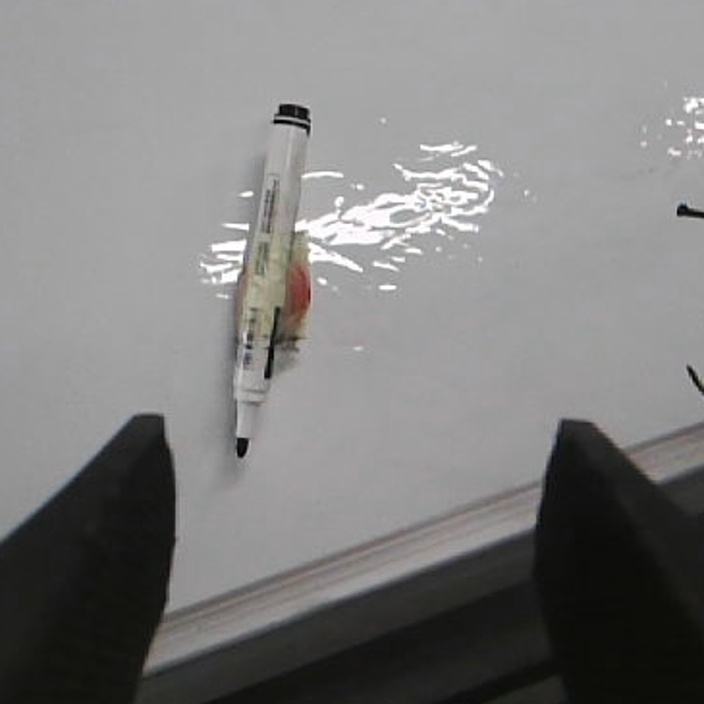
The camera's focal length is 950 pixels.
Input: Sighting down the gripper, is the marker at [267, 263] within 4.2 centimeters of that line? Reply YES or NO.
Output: NO.
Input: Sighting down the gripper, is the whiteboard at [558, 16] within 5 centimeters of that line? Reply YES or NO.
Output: NO.
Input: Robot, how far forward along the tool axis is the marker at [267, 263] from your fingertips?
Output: Around 24.6 centimeters forward.
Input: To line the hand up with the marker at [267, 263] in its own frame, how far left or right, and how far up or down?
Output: You'd move 3.3 centimeters left and 7.7 centimeters down.
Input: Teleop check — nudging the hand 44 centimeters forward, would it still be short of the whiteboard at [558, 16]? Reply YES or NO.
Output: NO.
